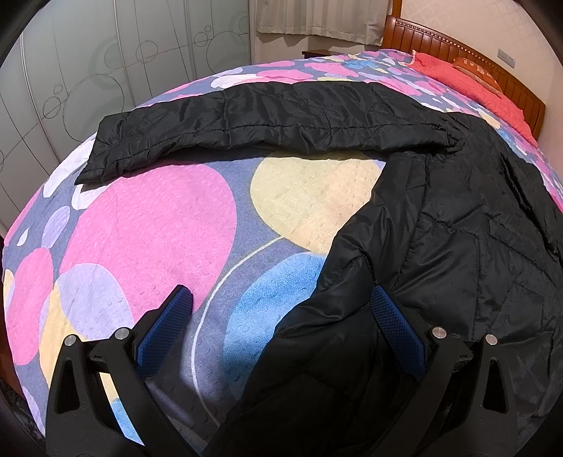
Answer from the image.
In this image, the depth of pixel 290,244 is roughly 4.9in.
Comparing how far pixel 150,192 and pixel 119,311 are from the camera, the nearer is pixel 119,311.
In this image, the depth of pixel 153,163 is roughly 6.6in.
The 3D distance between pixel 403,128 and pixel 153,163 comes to 9.3in.
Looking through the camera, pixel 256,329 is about 3.8in away.
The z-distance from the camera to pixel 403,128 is 6.6in.
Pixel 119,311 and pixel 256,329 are 3.3in apart.
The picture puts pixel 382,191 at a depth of 5.0in.
